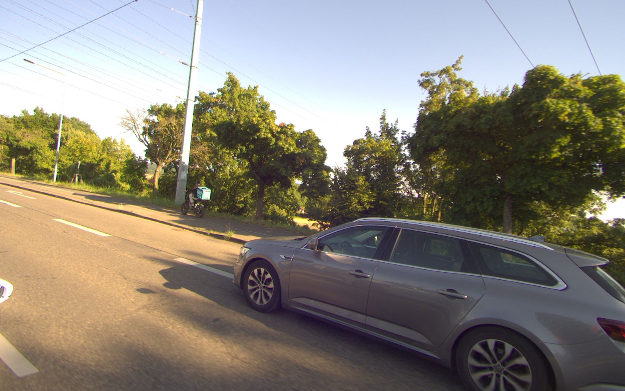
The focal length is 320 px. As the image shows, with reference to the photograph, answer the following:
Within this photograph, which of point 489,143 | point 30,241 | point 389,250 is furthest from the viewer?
point 489,143

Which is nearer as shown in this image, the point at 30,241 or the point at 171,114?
the point at 30,241

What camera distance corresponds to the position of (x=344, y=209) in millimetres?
16970

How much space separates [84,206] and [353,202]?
41.4 ft

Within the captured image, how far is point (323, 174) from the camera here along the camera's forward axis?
1289cm

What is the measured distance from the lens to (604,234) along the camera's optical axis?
11.6 m

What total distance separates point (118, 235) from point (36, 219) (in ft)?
9.52

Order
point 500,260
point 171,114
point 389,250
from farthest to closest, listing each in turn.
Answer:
1. point 171,114
2. point 389,250
3. point 500,260

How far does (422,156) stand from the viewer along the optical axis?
1027cm

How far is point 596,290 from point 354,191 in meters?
15.1

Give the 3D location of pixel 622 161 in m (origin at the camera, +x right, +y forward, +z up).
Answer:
(7.60, 7.90, 1.02)

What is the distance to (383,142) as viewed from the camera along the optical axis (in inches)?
500

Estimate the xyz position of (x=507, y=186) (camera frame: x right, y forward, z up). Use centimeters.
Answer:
(531, 881, 47)

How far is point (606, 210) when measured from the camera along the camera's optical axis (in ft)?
44.4

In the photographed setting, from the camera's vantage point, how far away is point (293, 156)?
1419 cm

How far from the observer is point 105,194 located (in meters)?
20.6

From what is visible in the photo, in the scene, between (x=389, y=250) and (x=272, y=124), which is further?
(x=272, y=124)

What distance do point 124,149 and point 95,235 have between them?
77.9m

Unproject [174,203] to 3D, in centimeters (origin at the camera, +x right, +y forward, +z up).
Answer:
(-749, 1730, 4)

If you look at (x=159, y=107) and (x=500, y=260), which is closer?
(x=500, y=260)

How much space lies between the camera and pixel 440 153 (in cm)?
1171

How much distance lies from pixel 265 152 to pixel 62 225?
24.8ft

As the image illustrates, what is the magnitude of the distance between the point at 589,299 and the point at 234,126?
13.9 m
